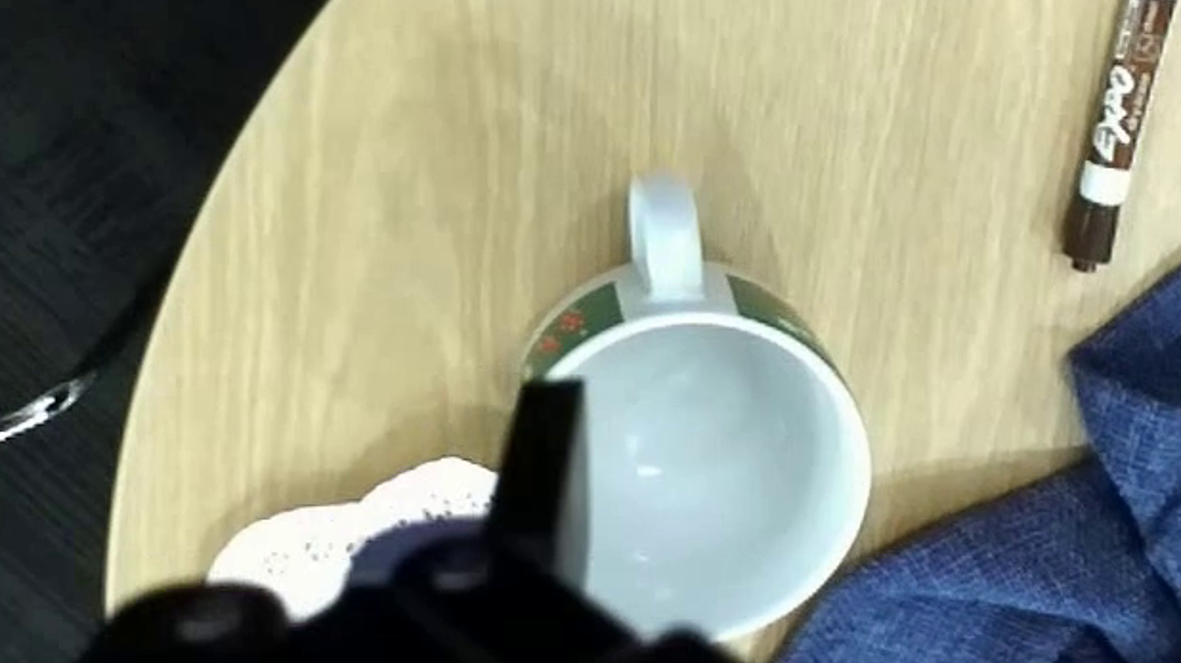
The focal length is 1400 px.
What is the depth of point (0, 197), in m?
1.226
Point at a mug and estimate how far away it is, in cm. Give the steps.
Location: (725, 427)
Endpoints: (633, 181), (756, 627)
Size in pixels = √((756 - 633)² + (627 - 181)²) = 463 px
Actual size ≈ 15.6 cm
Depth = focal length × actual size / size in pixels = 1400 × 15.6 / 463 = 47.2 cm
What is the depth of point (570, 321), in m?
0.453
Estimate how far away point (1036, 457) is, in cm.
55.8
